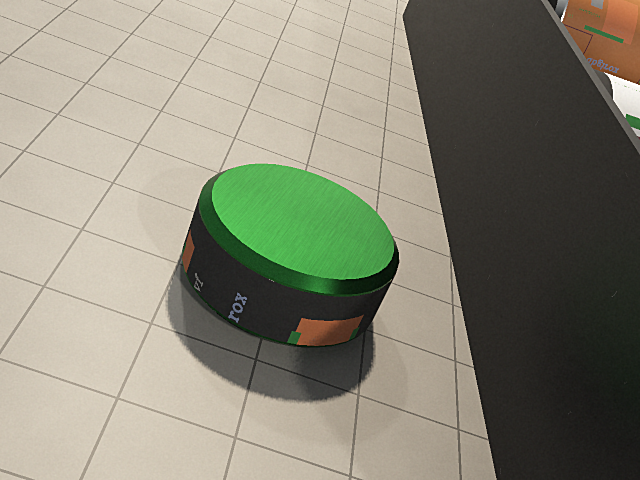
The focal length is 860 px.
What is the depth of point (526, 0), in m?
0.437
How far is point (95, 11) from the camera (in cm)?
52.7
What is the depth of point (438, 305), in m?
0.393
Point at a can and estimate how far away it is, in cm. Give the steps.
Position in the image: (288, 255)
Edges: (190, 223), (387, 289)
Apparent size = sqrt((387 - 190)^2 + (289 - 223)^2) = 208 px
Physical size: about 8.1 cm
Distance from the camera = focal length * physical size / apparent size = 860 * 8.1 / 208 = 33.5 cm
